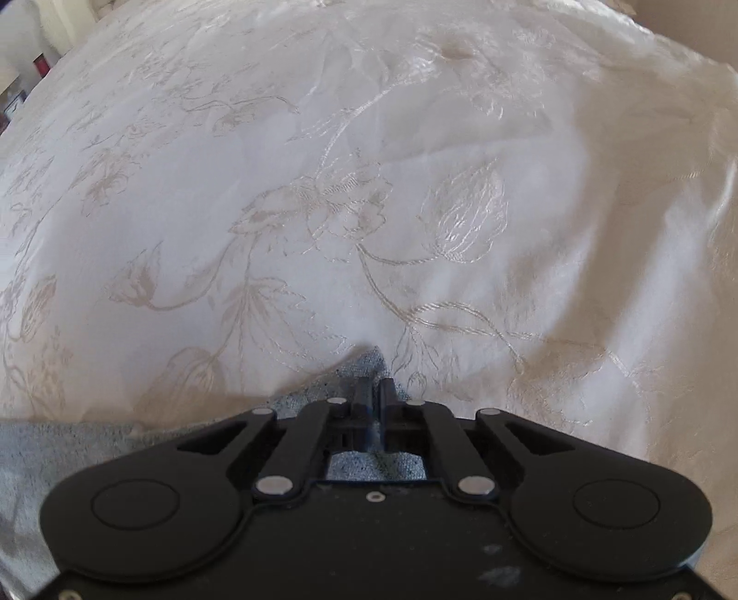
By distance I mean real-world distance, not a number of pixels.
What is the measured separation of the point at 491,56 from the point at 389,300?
0.870ft

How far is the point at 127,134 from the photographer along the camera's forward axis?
263 millimetres

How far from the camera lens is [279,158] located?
212 millimetres

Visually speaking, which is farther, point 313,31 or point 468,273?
point 313,31

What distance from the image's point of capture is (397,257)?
0.177 meters

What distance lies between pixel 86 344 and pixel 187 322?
89 mm

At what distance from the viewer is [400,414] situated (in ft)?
0.329

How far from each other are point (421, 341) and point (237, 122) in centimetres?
22.6

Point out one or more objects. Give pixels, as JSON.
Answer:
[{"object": "leg", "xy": [56, 443]}, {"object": "nightstand", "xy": [18, 92]}]

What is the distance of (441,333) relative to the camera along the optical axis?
161 mm

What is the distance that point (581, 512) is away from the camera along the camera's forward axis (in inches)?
1.71

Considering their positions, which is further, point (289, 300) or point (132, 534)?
point (289, 300)

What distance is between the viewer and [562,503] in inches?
1.83

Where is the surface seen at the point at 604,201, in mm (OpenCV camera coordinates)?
(137, -61, 171)

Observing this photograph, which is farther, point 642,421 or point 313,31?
point 313,31

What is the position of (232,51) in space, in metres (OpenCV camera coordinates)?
(-0.186, -0.321, 0.324)

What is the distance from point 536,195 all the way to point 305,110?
17.9 cm

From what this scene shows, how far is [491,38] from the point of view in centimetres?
26.9
